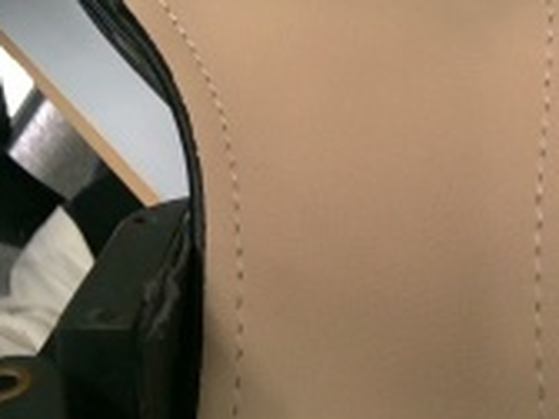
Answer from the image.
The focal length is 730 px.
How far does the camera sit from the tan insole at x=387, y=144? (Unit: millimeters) 79 millimeters
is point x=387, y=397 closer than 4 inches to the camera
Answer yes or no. Yes
